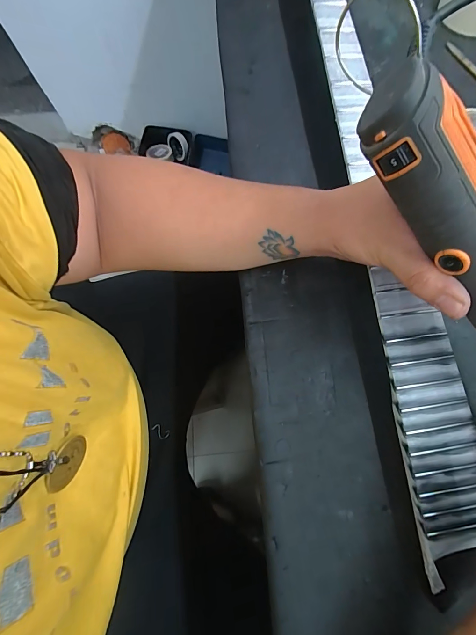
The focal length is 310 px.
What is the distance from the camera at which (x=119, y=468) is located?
0.35 m

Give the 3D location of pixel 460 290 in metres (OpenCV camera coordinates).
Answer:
(0.133, -0.016, 0.168)

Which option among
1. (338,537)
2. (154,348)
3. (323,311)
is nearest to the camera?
(338,537)

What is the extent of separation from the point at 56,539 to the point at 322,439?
0.23m

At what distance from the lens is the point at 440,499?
8.73 inches

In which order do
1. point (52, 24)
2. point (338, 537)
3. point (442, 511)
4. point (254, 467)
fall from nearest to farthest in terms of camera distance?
point (442, 511) → point (338, 537) → point (254, 467) → point (52, 24)

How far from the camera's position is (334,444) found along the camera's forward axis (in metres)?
0.27

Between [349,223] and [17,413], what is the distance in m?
0.26

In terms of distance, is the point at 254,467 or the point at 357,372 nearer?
the point at 357,372

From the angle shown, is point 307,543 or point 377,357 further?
point 377,357

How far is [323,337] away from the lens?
0.30 m

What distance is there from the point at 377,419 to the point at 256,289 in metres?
0.17

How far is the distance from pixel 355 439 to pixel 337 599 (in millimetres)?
116

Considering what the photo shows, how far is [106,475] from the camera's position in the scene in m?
0.33

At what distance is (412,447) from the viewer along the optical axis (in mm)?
233

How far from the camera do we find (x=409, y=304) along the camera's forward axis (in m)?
0.26

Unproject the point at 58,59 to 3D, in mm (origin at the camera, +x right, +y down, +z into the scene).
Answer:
(-673, -999, 1302)

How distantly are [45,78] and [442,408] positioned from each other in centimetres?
181.6

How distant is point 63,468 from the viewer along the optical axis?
28.9 centimetres

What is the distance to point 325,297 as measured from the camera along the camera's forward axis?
0.31 metres

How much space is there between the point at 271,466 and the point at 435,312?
0.645 feet

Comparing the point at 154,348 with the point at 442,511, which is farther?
the point at 154,348

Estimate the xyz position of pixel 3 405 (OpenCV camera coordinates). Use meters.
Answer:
(-0.144, 0.056, 0.221)
